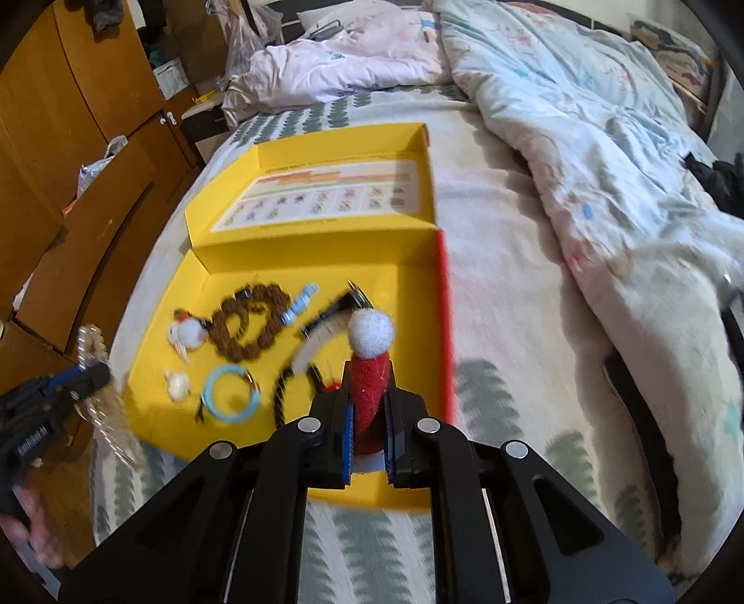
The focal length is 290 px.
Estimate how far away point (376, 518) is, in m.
0.182
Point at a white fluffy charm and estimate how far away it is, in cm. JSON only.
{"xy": [188, 332], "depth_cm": 28.7}
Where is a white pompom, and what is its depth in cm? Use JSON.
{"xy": [370, 352], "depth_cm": 8.5}
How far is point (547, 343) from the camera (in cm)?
25.0
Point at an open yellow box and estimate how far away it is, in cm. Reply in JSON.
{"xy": [154, 352], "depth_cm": 27.5}
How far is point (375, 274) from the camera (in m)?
0.326
